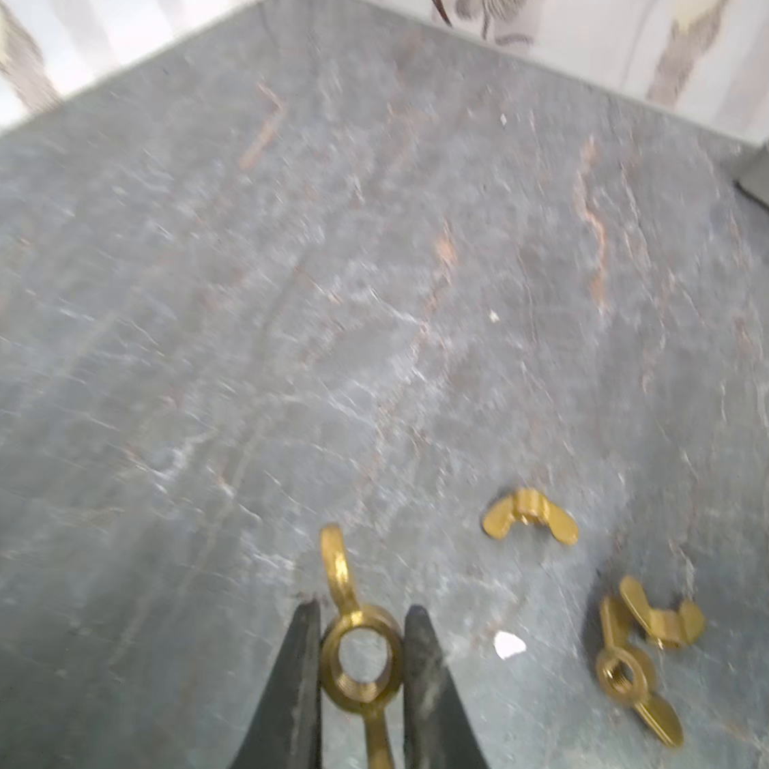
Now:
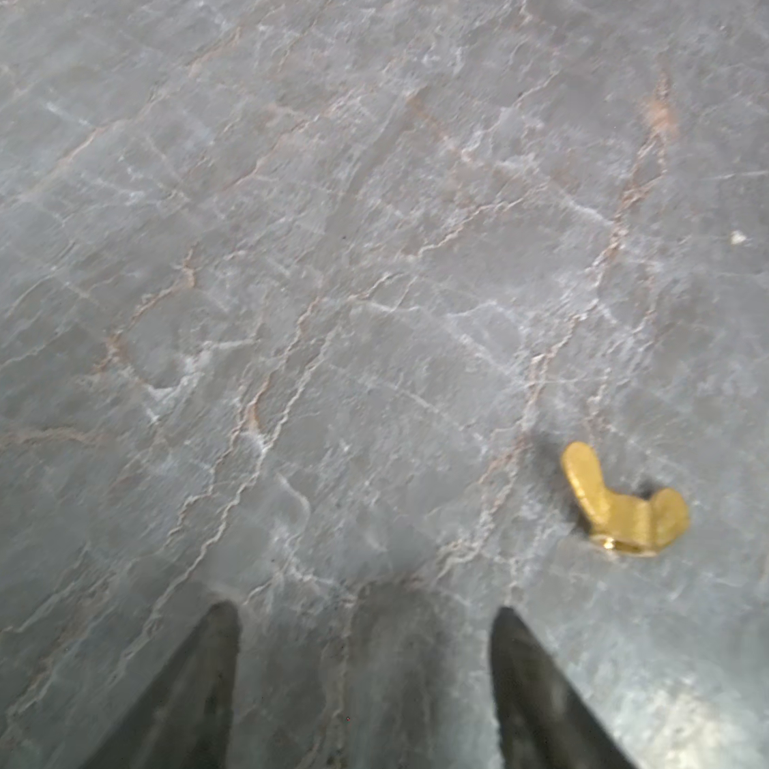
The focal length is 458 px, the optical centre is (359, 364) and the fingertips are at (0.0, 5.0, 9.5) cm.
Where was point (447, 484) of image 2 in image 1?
[337, 490]
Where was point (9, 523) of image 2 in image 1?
[85, 566]
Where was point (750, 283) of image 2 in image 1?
[501, 342]
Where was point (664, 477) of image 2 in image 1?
[457, 461]
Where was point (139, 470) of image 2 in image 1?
[158, 520]
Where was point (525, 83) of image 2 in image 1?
[363, 243]
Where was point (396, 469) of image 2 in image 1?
[307, 488]
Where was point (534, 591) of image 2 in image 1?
[391, 538]
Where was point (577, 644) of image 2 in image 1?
[415, 559]
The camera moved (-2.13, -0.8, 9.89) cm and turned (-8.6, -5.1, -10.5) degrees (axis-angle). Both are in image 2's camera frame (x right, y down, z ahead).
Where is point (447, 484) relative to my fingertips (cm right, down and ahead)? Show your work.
In image 1: (337, 490)
Lens distortion: small
Corrected for the turn = (337, 490) rotated by (8.6, 5.1, 10.5) degrees = (362, 416)
Shift in x = 362 - 447 = -85 px
Pixels from centre = 362 - 359 = 3 px
Depth = (focal length * move right - pixels from centre * move ahead) / shift = (458 * (-2.13) - 3 * 9.89) / (-85) = (-975.54 - 29.67) / (-85) = -1005.21 / (-85) = 11.8 cm
Right of the camera ≈ 2.3 cm
Down from the camera ≈ 2.9 cm
Offset = (right, down, depth) - fingertips = (2.3, 2.9, 11.8) - (0.0, 5.0, 9.5) = (2.3, -2.1, 2.3) cm
Between the fingers? no
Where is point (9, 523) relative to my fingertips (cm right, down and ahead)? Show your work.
In image 1: (85, 566)
Lens distortion: small
Corrected for the turn = (85, 566) rotated by (8.6, 5.1, 10.5) degrees = (125, 437)
Shift in x = 125 - 9 = 116 px
Pixels from centre = 125 - 359 = -234 px
Depth = (focal length * move right - pixels from centre * move ahead) / shift = (458 * (-2.13) - (-234) * 9.89) / 116 = (-975.54 - (-2314.26)) / 116 = 1338.72 / 116 = 11.5 cm
Right of the camera ≈ -8.8 cm
Down from the camera ≈ 3.8 cm
Offset = (right, down, depth) - fingertips = (-8.8, 3.8, 11.5) - (0.0, 5.0, 9.5) = (-8.8, -1.2, 2.0) cm
Between the fingers? no
